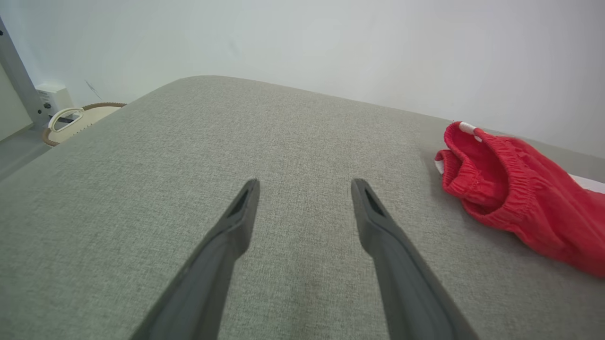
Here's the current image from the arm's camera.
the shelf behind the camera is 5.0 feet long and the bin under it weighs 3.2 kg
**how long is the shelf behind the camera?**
5.0 feet

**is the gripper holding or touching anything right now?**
no, the gripper is open and isn't holding anything.

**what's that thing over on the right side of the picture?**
it's a crumpled piece of red cloth, maybe some clothing.

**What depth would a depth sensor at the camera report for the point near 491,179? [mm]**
192 mm.

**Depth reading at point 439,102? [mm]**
568 mm.

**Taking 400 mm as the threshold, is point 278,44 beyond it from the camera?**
Yep.

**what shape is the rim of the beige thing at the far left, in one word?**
curved

